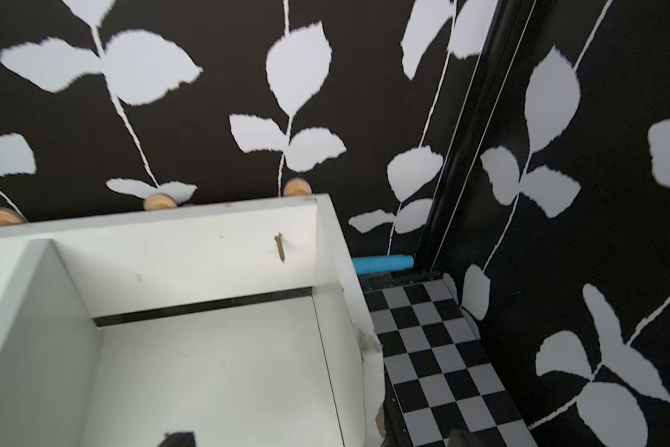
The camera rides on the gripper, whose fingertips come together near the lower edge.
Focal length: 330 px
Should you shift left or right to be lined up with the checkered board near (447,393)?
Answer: Right
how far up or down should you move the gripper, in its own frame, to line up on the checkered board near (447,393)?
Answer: 28.9 centimeters down
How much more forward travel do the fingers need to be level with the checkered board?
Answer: 28.0 centimeters
